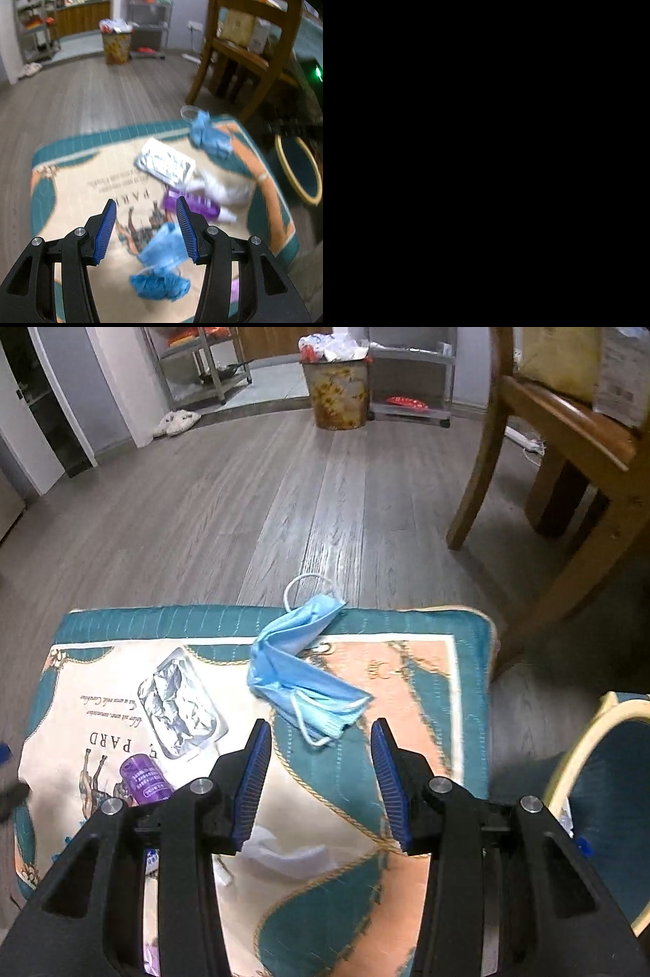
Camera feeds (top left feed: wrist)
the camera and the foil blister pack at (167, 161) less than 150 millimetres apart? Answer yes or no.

No

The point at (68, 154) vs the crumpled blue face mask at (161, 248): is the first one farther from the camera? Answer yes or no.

Yes

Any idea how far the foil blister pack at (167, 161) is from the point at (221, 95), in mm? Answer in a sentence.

The real-world distance between the foil blister pack at (167, 161) and the point at (221, 95) is approximately 888 millimetres.

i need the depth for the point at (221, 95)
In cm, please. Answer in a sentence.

The point at (221, 95) appears at a camera distance of 92.1 centimetres.

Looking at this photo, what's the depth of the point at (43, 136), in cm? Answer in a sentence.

The point at (43, 136) is at a depth of 54.0 centimetres.

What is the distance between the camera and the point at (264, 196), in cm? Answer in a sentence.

The distance from the camera to the point at (264, 196) is 27.0 centimetres.

